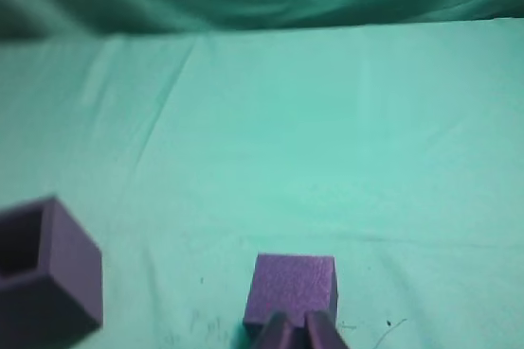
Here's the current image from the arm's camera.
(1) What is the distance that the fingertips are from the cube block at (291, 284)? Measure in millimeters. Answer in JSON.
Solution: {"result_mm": 197}
